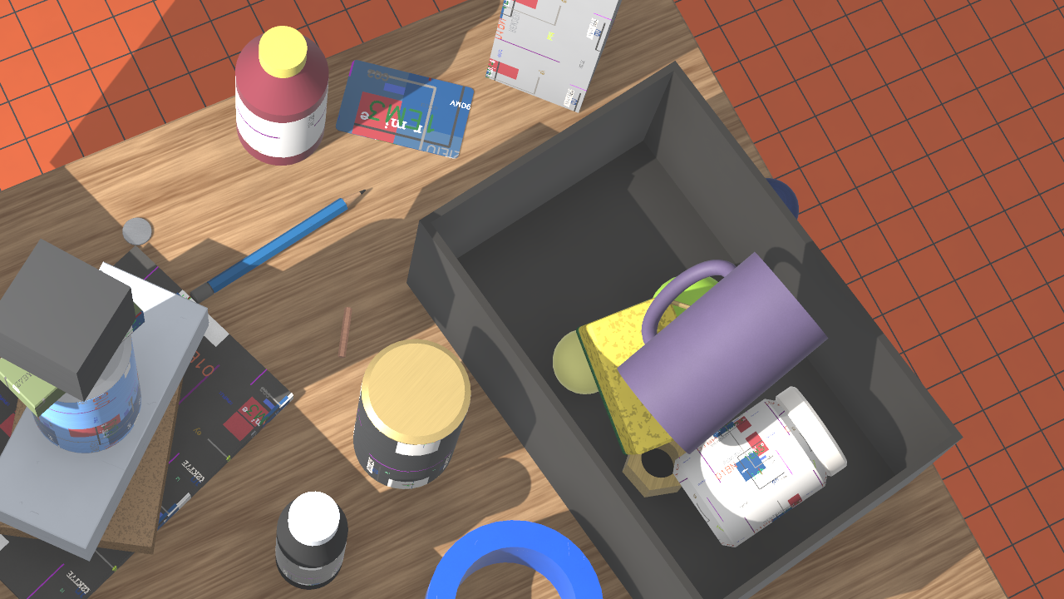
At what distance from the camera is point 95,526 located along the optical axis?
4.349ft

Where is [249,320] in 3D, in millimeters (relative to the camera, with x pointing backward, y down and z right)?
(-1452, 14, -186)

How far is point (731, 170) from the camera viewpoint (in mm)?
1422

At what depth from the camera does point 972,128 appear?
2.521 meters

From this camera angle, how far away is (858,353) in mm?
1411

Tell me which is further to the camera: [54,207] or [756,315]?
[54,207]

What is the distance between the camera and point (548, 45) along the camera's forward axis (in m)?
1.449

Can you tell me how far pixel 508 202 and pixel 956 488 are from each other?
3.575ft

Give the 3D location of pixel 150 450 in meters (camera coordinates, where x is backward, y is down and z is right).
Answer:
(-1.382, 0.095, -0.239)

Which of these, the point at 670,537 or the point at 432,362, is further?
the point at 670,537

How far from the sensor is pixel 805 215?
2462mm

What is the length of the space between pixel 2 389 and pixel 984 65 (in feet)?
4.809

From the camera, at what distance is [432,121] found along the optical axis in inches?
59.50

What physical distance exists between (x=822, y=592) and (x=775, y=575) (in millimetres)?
86

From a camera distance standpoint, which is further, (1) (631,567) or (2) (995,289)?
(2) (995,289)

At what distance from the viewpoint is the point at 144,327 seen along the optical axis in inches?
53.86

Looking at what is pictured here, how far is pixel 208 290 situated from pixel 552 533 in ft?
0.915
